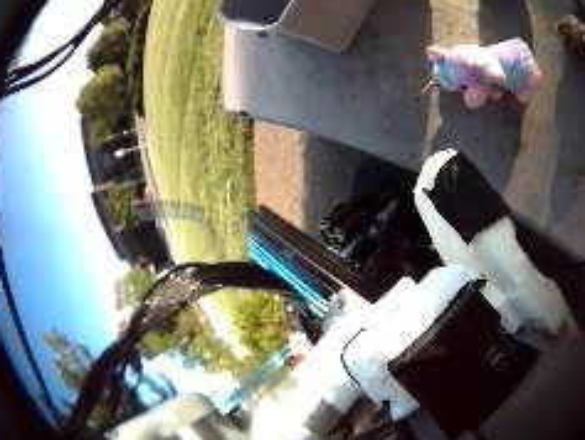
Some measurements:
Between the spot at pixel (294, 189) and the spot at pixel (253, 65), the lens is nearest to the spot at pixel (253, 65).
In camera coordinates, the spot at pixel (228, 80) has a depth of 22 inches.
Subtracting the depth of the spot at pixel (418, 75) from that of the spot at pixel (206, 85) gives 61 inches.
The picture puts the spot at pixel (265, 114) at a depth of 20 inches.
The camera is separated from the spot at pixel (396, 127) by 11 inches.
